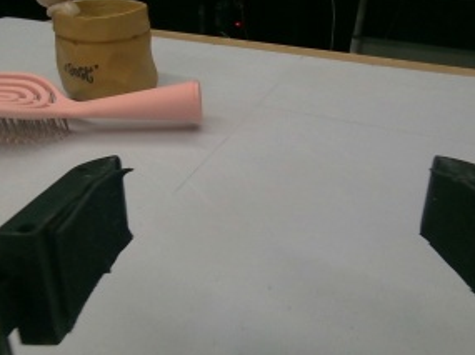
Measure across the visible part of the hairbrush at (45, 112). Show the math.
Actual span ~ 4.4 cm
Opposite edges: (45, 80), (46, 136)
Apparent span = sqrt((46 - 45)**2 + (136 - 80)**2) = 56 px
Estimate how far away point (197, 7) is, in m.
1.615
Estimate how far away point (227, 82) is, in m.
0.361
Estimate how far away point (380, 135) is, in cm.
27.0
